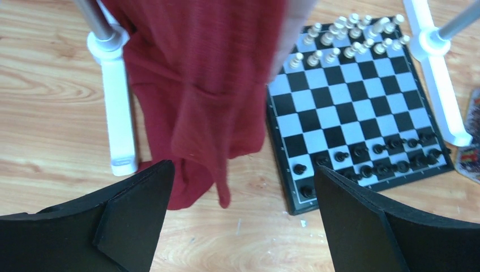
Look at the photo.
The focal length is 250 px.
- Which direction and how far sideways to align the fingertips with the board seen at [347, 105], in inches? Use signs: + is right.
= 6.2
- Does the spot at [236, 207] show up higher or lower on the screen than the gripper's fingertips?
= lower
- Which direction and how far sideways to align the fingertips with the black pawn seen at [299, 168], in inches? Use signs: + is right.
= 3.0
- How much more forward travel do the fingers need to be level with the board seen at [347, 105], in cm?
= 20.7
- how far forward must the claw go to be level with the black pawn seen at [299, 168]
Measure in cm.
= 10.8
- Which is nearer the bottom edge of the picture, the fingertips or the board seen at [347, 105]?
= the fingertips
